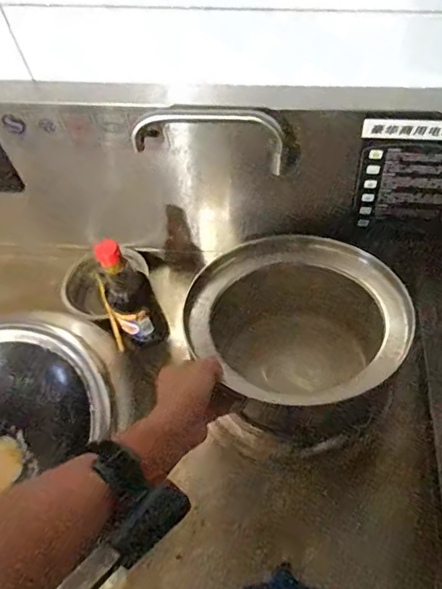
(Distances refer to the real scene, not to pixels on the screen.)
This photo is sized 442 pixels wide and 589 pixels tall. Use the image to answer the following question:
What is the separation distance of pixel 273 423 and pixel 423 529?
9.40 inches

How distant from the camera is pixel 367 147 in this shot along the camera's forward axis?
0.642 metres

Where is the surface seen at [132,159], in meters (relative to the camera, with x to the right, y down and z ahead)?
(-0.183, -0.286, 1.034)

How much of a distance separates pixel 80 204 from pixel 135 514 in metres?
0.742

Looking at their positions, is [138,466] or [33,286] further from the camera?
[33,286]

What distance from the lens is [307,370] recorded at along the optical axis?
75.1cm

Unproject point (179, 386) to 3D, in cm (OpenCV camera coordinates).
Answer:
(-4.2, 9.6, 53.8)

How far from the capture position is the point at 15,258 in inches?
41.88

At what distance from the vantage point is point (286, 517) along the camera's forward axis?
671mm

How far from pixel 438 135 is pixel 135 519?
0.559m

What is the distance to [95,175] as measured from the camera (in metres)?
1.034

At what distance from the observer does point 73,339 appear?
0.761 meters

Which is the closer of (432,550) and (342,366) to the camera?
(432,550)

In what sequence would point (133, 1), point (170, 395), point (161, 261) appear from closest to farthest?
point (170, 395) < point (133, 1) < point (161, 261)

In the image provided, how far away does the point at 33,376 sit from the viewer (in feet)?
2.598

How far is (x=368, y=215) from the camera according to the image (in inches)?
29.67

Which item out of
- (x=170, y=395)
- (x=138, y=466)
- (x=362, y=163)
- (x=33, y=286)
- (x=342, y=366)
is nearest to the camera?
(x=138, y=466)

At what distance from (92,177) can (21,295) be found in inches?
11.48

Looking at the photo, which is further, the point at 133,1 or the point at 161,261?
the point at 161,261

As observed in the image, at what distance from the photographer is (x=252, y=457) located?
2.356 ft

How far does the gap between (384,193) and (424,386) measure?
0.296m

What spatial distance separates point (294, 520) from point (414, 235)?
461mm

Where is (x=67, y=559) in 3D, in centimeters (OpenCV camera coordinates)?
(-11.9, 20.7, 42.3)
